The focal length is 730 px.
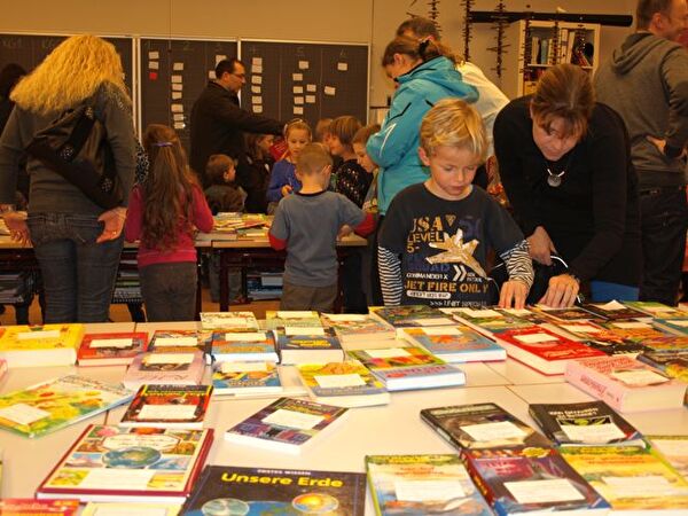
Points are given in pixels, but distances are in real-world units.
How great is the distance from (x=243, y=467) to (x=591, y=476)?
1.61ft

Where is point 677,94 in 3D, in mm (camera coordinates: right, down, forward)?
(1251, -614, 2740)

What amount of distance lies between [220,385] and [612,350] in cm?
85

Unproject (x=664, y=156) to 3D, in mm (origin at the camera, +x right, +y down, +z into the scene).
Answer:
(1237, -392, 2816)

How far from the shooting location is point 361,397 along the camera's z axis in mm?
1344

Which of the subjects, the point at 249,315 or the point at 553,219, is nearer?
the point at 249,315

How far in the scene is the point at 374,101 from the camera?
774 cm

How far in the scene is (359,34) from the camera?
25.2 ft

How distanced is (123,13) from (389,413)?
6964 mm

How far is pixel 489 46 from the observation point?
310 inches

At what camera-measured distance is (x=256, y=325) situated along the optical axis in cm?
183

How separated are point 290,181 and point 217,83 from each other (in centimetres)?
110

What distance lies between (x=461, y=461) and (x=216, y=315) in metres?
0.99

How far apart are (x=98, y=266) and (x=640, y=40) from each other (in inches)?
89.1

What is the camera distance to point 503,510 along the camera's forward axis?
901 mm

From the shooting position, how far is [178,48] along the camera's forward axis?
7.36 meters

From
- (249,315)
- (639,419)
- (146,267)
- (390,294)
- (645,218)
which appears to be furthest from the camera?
(146,267)

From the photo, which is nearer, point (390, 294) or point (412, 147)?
point (390, 294)

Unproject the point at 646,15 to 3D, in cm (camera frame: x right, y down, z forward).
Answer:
(120, -96, 289)

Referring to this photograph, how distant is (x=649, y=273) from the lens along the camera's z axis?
2.81 meters

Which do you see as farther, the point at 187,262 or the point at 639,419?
the point at 187,262

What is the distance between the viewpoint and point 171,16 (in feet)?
24.1

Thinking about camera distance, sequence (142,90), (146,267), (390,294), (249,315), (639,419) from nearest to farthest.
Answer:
1. (639,419)
2. (249,315)
3. (390,294)
4. (146,267)
5. (142,90)
